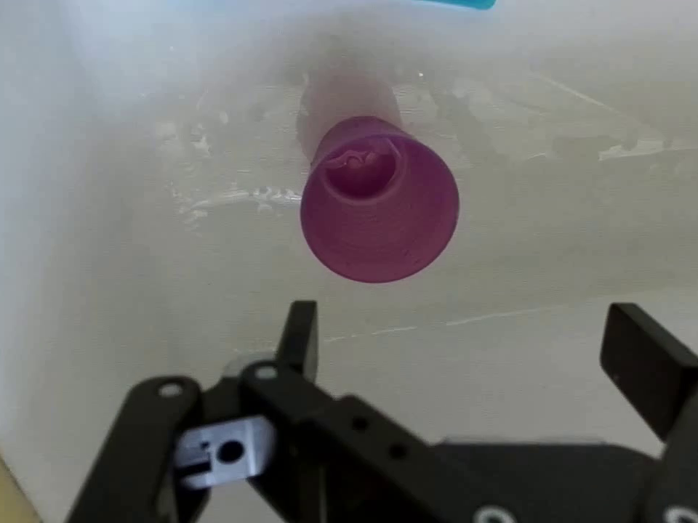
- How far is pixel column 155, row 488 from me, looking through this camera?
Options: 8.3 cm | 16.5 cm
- 8.3 cm
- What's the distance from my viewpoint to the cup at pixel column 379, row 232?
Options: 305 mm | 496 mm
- 305 mm
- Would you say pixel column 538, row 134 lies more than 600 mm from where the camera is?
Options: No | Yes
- No
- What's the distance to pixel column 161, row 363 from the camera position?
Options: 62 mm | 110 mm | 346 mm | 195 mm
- 346 mm
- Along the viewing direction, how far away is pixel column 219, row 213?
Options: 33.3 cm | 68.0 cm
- 33.3 cm
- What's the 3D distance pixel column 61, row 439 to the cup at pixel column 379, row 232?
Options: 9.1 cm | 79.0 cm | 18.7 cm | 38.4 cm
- 18.7 cm
